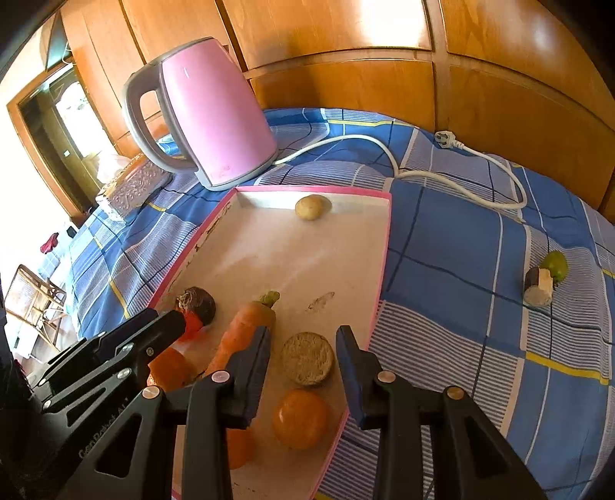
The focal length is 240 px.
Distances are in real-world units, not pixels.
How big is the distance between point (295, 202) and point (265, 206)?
0.135ft

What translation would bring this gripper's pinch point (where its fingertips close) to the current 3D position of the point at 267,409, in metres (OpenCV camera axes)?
(-0.025, 0.062, 0.014)

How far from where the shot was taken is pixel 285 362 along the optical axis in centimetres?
13.8

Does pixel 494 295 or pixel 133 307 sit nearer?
pixel 494 295

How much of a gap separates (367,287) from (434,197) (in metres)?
0.13

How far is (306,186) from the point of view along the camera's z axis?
24.0 cm

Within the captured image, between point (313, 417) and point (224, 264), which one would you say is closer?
point (313, 417)

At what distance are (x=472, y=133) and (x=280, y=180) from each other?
32.6cm

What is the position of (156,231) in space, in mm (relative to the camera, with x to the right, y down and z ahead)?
(-244, -62, 338)

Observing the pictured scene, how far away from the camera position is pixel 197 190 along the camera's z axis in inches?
14.77

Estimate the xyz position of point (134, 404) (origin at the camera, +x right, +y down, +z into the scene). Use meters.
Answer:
(-0.056, 0.045, 0.054)

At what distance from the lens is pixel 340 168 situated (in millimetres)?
266

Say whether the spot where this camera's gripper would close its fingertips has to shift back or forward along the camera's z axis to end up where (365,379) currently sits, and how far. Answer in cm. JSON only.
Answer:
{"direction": "back", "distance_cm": 5.1}

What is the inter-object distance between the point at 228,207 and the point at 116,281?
8.33 inches

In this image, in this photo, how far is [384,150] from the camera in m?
0.31

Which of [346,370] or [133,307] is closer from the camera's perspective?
[346,370]

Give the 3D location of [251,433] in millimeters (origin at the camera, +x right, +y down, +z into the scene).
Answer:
(-36, 115, 134)

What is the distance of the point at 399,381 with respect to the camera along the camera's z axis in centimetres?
7.4

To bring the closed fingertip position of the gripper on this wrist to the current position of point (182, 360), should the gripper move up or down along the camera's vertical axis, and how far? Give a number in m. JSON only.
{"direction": "down", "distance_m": 0.036}

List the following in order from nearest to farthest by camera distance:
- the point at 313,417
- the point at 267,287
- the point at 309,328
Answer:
the point at 313,417 < the point at 309,328 < the point at 267,287

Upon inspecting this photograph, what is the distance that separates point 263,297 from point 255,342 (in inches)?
2.86

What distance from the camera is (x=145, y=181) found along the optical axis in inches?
16.31

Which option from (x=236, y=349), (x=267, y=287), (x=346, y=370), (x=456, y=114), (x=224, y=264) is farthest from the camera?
(x=456, y=114)

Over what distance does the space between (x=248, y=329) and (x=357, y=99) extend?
406 mm

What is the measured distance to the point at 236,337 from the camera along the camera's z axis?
0.15 metres

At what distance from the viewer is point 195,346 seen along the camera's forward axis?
18.4cm

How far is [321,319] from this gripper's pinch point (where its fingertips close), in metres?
0.05
